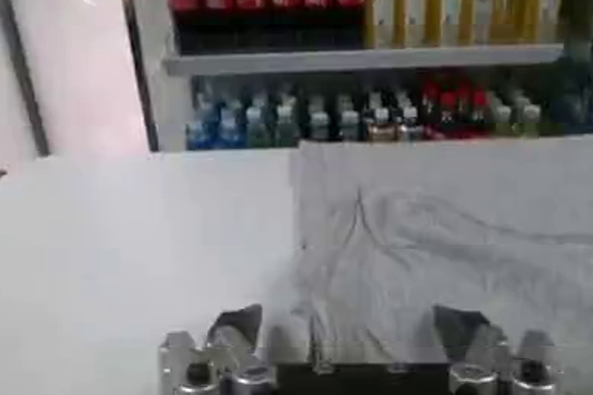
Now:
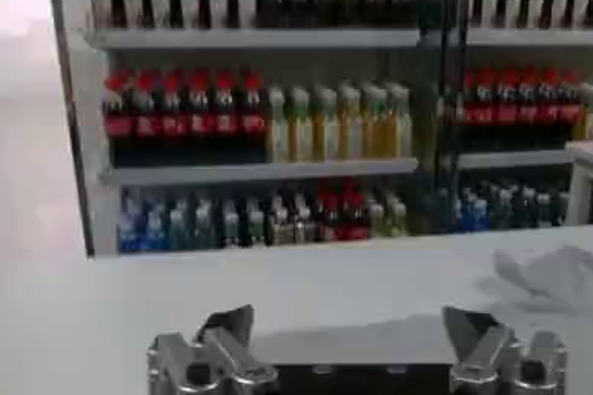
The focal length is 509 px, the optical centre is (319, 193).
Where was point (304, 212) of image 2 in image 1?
[409, 113]
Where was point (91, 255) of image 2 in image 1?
[156, 158]
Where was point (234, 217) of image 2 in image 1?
[323, 117]
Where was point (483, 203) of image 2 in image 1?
out of view
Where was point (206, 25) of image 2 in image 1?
out of view
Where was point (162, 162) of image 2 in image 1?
[236, 46]
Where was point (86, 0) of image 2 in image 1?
out of view
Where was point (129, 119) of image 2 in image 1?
out of view
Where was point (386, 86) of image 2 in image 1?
out of view
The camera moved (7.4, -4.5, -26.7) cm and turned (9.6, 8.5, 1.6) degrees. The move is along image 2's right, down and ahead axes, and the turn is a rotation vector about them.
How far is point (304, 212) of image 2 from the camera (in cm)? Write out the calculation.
Match in image 1: (409, 113)
Lens distortion: small
With the camera's turn undone = (409, 113) rotated by (-9.6, -8.5, -1.6) degrees = (331, 198)
Parallax in x = 331 - 304 = 27 px
Pixels from centre = 331 - 319 = 12 px
Depth = (focal length * move right - pixels from centre * move ahead) / parallax = (509 * 7.4 - 12 * (-26.7)) / 27 = (3766.6 - (-320.4)) / 27 = 4087 / 27 = 151.4 cm
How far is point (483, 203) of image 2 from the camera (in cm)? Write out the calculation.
Match in image 1: out of view, so can't triangulate
Depth by eye: about 158.8 cm
